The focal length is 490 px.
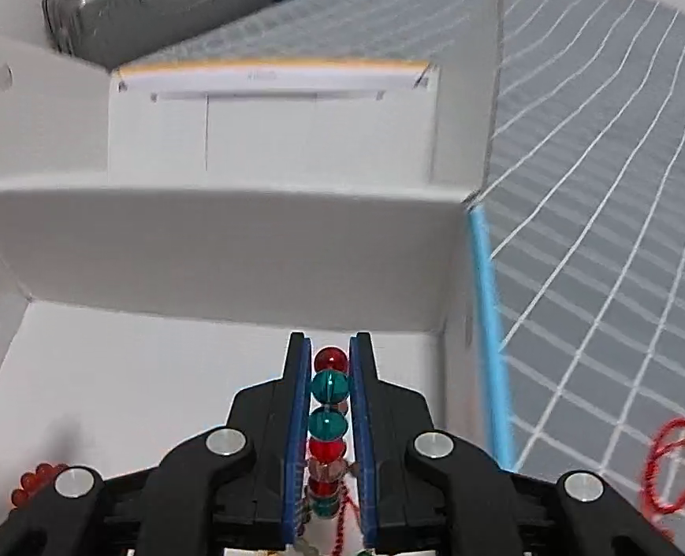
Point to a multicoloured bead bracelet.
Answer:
(329,410)

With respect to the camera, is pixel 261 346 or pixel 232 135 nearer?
pixel 261 346

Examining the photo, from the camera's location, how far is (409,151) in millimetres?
445

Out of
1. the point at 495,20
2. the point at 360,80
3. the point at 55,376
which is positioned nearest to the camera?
the point at 495,20

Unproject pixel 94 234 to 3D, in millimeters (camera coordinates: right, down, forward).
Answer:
(-153, -24, 272)

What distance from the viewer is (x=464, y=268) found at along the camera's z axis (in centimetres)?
23.1

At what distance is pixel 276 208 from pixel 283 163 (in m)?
0.224

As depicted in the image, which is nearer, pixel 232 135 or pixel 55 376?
pixel 55 376

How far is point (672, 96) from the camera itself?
612 mm

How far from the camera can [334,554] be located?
0.757 ft

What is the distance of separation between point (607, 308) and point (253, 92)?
374 millimetres

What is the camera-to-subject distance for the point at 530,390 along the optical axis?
29.4 cm

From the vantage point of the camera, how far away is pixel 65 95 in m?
0.372

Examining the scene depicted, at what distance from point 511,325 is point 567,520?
0.281 metres

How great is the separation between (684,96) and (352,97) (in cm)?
59.2

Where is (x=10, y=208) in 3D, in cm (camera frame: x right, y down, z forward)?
(-21.5, -4.0, 25.9)

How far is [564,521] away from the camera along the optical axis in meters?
0.063

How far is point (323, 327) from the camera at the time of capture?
323mm
